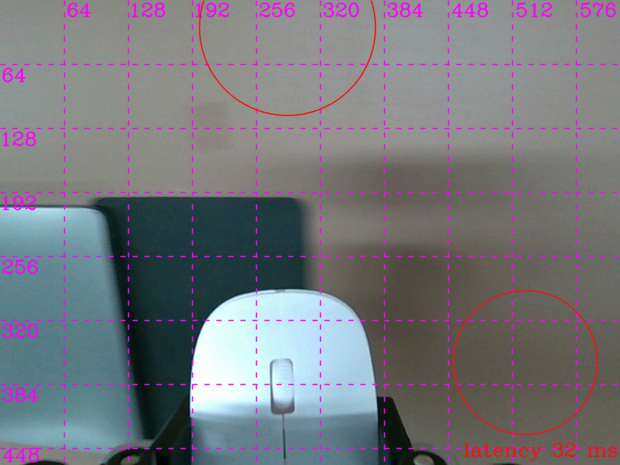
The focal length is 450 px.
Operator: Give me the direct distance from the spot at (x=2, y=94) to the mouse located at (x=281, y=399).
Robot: 12.3 inches
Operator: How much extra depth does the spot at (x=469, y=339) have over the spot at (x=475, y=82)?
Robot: 1.5 inches
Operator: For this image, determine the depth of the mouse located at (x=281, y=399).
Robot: 5.3 inches
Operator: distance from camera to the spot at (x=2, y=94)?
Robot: 12.5 inches
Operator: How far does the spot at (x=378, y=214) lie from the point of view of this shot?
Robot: 11.2 inches
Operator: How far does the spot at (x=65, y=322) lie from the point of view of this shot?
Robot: 13.5 inches
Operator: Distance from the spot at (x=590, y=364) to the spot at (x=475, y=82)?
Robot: 7.6 inches
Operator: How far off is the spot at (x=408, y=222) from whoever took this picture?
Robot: 11.1 inches
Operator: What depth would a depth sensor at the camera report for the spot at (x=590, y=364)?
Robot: 11.1 inches
